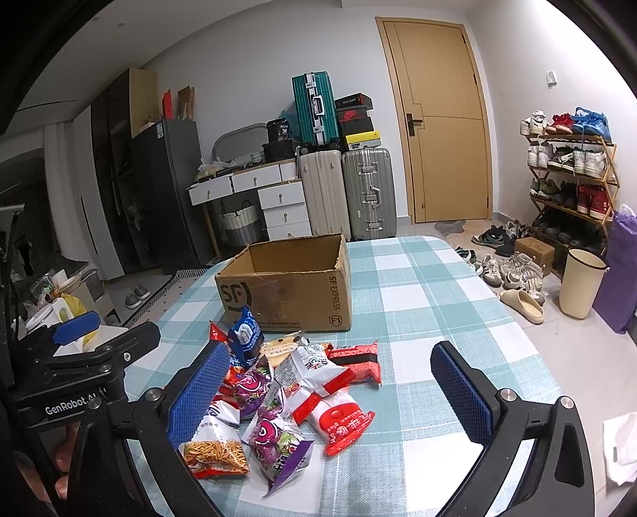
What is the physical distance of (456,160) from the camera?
192.7cm

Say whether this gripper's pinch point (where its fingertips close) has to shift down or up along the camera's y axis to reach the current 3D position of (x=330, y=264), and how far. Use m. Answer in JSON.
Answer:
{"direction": "up", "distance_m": 0.059}

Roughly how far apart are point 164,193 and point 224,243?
0.760m

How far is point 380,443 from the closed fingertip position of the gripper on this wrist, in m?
0.146

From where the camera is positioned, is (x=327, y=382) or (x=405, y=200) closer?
(x=327, y=382)

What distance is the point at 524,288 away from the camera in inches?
37.23

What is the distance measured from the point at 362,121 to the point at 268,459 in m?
1.946

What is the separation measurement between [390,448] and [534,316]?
105.3cm

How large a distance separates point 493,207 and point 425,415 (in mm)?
2637

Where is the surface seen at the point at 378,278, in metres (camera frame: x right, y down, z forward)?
(0.097, 0.006, 0.482)

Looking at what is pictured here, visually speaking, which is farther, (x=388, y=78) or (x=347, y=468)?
(x=388, y=78)

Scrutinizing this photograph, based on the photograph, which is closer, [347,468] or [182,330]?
[347,468]

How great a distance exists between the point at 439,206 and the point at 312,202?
127.6 centimetres

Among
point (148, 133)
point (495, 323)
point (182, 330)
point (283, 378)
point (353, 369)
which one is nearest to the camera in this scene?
point (283, 378)

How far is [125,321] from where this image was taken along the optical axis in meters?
1.344

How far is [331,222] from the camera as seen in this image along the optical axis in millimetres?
1798

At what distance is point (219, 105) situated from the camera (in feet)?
5.780

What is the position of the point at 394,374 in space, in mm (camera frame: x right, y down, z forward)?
(77, 117, 267)

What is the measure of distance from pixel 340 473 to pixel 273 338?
0.233m

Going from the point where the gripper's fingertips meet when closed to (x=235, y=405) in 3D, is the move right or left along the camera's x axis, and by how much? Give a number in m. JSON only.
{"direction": "left", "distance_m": 0.102}

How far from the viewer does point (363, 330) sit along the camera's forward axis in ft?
1.152

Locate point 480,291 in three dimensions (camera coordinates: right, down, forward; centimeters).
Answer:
(27.1, 2.8, 38.1)

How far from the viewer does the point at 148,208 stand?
5.850ft

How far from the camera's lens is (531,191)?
1.130 metres

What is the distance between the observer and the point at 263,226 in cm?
201.0

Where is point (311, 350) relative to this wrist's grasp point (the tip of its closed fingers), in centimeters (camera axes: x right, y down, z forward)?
(-2.0, 4.2, 12.1)

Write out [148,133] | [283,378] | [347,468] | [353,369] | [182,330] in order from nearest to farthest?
[347,468] < [283,378] < [353,369] < [182,330] < [148,133]
